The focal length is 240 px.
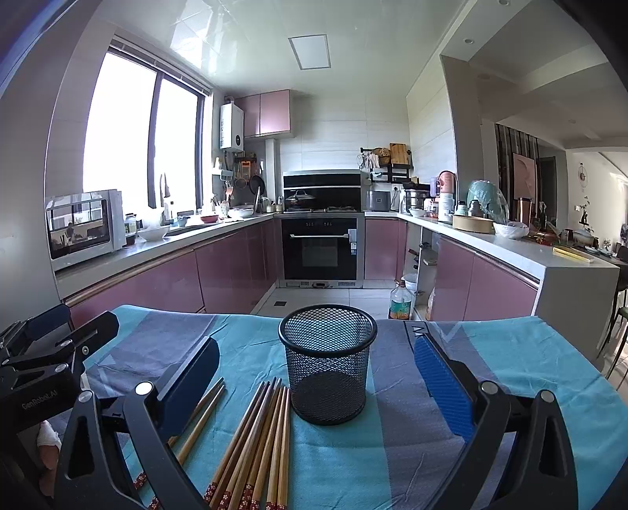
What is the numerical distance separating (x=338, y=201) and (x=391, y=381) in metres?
2.61

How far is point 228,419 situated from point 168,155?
2249mm

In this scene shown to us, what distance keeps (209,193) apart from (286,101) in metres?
1.42

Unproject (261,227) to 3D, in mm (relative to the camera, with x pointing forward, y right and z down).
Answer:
(2194, -509, -410)

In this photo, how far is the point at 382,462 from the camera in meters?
0.15

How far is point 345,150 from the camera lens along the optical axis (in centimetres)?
267.2

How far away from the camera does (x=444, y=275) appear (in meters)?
1.19

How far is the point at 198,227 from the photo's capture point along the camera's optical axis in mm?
1593

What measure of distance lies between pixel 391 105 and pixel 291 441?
331.5cm

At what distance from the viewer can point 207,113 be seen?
198.6cm

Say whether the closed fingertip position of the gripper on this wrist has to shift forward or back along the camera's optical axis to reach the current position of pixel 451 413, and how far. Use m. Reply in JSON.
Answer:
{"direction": "back", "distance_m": 0.063}

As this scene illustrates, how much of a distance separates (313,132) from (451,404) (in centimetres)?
313.2

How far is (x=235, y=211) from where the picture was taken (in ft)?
6.88

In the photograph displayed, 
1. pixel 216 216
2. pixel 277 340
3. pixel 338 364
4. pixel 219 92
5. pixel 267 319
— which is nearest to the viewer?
pixel 338 364

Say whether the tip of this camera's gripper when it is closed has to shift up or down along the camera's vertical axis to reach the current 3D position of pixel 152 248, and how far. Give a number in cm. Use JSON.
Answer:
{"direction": "up", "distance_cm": 12.2}

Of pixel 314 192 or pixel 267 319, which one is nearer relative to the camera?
pixel 267 319

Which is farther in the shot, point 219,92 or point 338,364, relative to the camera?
point 219,92

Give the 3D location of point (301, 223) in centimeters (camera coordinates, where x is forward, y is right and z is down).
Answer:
(243.4, -14.7, -48.8)

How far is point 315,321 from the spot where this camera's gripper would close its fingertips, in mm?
116

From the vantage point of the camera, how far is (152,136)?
1382 mm

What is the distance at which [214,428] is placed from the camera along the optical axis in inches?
7.47

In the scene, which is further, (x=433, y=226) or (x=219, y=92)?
(x=219, y=92)

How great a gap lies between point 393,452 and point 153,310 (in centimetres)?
49.5

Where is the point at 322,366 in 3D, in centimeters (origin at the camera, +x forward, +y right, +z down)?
(18.3, 0.5, 7.6)

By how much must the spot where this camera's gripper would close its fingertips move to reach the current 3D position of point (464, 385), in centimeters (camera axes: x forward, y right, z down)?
(-6.6, 4.9, 0.2)

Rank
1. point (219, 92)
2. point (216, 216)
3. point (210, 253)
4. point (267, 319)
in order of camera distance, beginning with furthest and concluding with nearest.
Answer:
point (219, 92) → point (216, 216) → point (210, 253) → point (267, 319)

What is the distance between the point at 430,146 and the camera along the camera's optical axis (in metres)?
1.91
